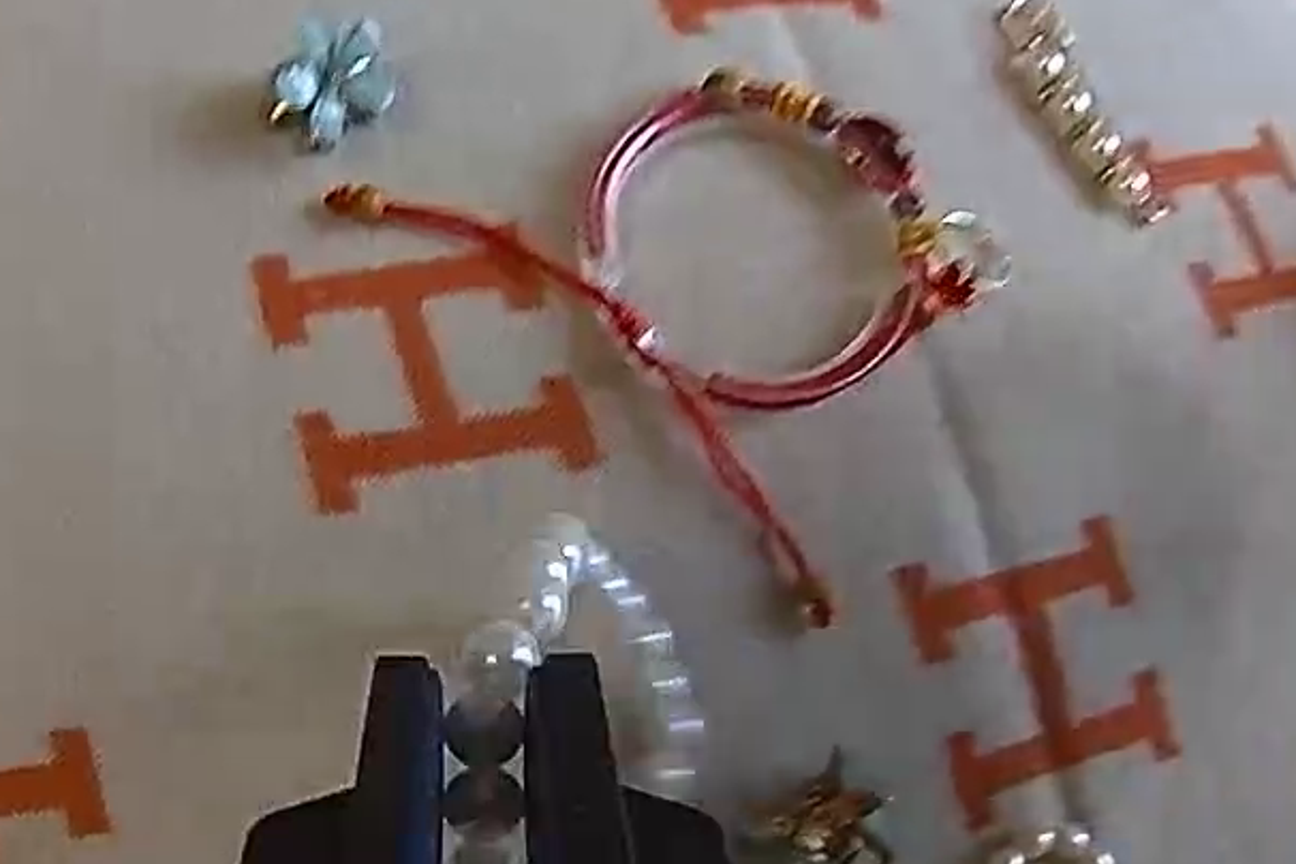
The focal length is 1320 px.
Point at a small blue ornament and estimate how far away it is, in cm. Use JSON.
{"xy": [338, 80], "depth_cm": 21.6}
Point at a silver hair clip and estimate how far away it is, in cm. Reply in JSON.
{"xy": [1053, 80], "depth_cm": 24.2}
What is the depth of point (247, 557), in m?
0.198
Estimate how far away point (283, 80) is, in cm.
21.2
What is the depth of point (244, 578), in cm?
19.7
